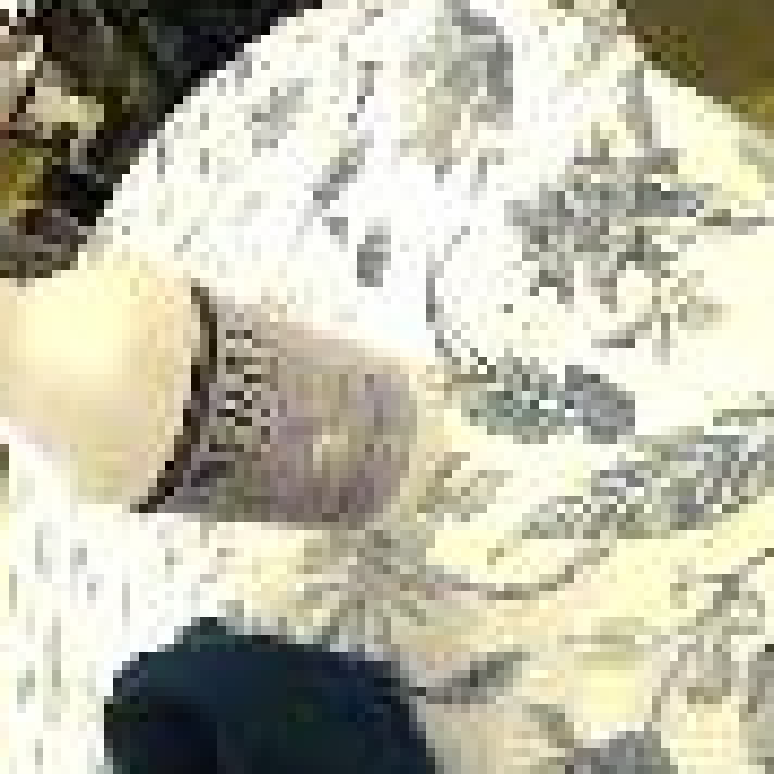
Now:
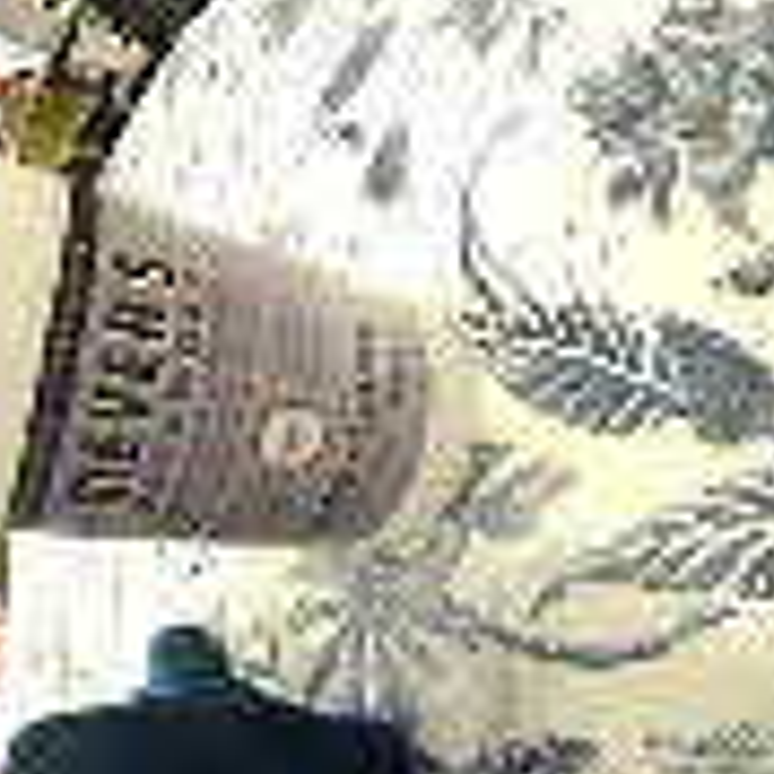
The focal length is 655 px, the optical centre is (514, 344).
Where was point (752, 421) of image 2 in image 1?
[619, 429]
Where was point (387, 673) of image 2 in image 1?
[380, 625]
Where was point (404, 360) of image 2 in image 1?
[397, 397]
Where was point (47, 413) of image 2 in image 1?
[189, 428]
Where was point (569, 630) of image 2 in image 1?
[511, 574]
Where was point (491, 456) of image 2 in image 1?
[453, 463]
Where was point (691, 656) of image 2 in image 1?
[586, 582]
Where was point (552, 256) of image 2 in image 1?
[492, 326]
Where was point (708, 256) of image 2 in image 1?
[594, 326]
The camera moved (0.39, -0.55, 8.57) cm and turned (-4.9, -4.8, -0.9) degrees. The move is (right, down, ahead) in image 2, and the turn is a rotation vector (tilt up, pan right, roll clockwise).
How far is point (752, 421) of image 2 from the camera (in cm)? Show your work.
Same point in image 1: (619, 429)
Lens distortion: too large to triangulate
Estimated depth ≈ 13.5 cm
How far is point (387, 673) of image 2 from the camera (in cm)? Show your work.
Same point in image 1: (380, 625)
Lens distortion: too large to triangulate
Estimated depth ≈ 18.9 cm
